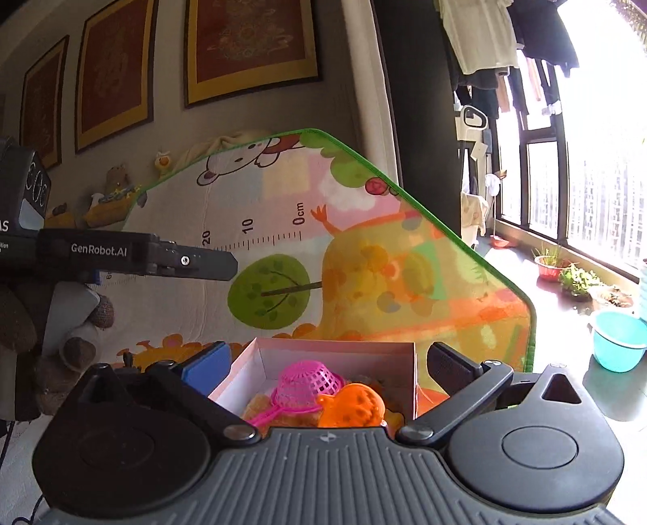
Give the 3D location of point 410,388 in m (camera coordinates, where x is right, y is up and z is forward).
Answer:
(0.091, -0.126, 0.307)

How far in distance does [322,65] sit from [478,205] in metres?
0.99

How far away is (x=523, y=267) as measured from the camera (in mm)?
2194

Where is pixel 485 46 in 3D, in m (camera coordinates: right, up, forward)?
(0.867, 1.250, 1.135)

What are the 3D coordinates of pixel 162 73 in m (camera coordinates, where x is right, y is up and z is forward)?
(-0.875, 1.064, 1.165)

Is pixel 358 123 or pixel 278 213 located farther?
pixel 358 123

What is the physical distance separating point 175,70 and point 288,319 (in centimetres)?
150.4

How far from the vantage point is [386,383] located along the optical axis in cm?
32.8

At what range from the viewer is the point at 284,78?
3.863 feet

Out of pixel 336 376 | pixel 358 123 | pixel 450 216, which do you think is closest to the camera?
pixel 336 376

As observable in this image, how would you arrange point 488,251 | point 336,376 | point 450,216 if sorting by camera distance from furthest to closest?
1. point 488,251
2. point 450,216
3. point 336,376

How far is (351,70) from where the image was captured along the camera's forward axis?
640mm

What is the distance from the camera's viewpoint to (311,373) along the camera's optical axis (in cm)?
30.1

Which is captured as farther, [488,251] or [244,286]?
[488,251]

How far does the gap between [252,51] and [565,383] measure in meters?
1.59

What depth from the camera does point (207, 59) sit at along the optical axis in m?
1.14

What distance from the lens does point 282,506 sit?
3.8 cm

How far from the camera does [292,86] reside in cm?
119.4

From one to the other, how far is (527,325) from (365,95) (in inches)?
24.44

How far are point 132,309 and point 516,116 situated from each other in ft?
10.41

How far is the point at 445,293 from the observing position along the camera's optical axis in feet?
1.45

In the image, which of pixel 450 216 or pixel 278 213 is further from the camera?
pixel 450 216

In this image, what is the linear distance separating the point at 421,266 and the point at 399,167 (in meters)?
0.43
